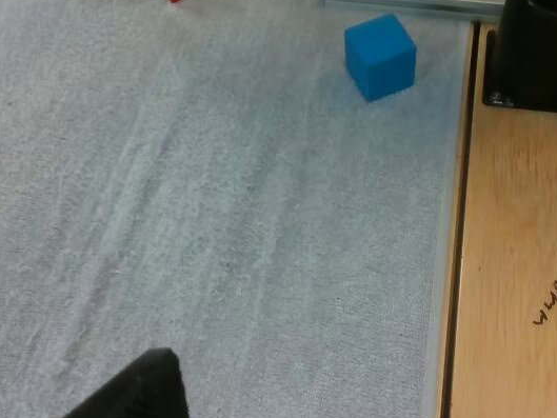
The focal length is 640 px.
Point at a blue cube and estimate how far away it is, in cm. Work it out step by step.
Position in the image: (379, 55)
Edge pixels: (368, 21), (394, 92)
Apparent span = sqrt((394 - 368)^2 + (92 - 21)^2) = 76 px
Real span: about 5.6 cm
Depth = focal length * real span / apparent span = 640 * 5.6 / 76 = 47.2 cm
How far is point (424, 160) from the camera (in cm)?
46.3
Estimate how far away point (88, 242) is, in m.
0.434
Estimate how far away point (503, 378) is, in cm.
38.0
